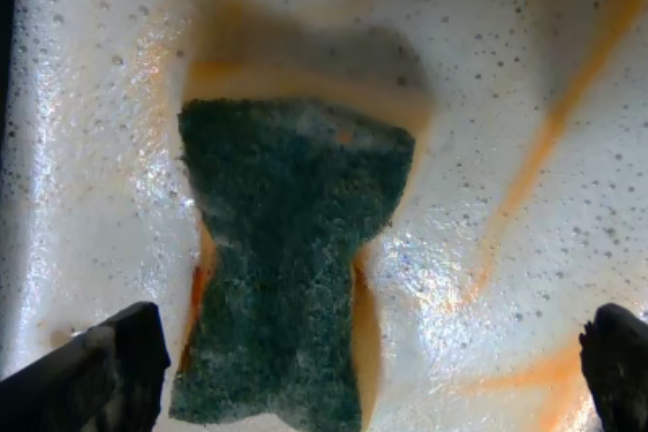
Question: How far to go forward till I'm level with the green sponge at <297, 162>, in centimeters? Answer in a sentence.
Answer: In the pointing direction, the distance still to close between the jaws and the green sponge at <297, 162> is 2.6 cm.

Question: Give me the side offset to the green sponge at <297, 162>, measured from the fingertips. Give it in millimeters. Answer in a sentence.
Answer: The lateral move that lines the hand up with the green sponge at <297, 162> is 15 mm left.

